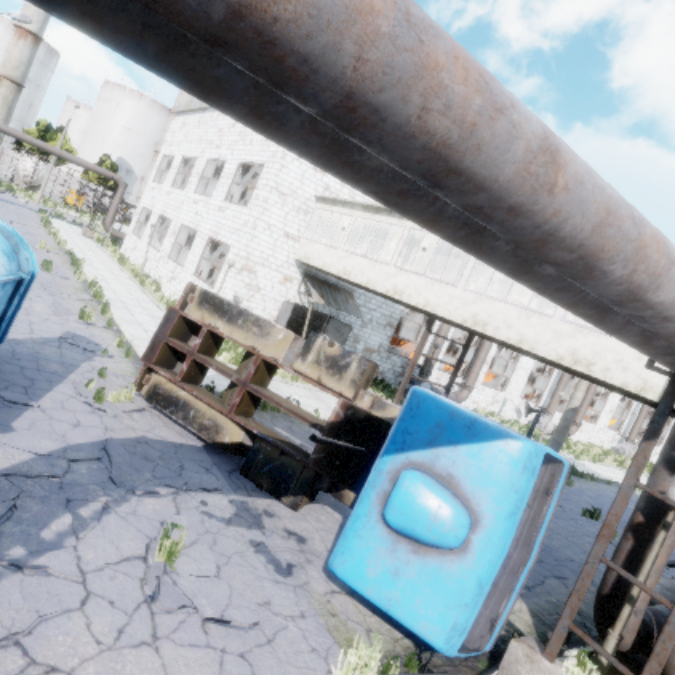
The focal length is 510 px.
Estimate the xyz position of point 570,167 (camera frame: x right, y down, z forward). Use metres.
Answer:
(1.18, -0.88, 2.67)

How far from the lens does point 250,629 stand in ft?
20.9

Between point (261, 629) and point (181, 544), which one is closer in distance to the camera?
point (261, 629)

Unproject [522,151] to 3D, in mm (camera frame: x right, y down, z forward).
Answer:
(855, -880, 2412)

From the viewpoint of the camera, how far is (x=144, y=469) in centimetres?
869

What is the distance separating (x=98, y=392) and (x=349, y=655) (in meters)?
6.89

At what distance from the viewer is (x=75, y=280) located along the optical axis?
814 inches

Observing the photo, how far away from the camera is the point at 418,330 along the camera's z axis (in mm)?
55973

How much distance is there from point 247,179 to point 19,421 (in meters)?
34.4

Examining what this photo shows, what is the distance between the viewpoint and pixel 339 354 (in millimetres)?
10136

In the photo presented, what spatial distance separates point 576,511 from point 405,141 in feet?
68.2

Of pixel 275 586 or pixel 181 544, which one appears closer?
pixel 181 544

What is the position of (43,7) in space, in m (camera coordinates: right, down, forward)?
(-1.30, -1.47, 2.03)

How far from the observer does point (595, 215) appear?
9.51ft

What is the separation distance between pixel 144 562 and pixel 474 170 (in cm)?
632

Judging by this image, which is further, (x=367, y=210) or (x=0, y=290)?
(x=367, y=210)

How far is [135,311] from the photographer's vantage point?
20.0 m

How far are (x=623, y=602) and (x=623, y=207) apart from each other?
6.97 m

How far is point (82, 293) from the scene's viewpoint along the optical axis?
18959 mm

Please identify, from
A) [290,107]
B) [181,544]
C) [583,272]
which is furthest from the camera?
[181,544]

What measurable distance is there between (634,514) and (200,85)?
8434mm

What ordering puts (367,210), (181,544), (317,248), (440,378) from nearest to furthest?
(181,544) < (367,210) < (317,248) < (440,378)

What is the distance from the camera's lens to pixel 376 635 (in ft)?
21.3
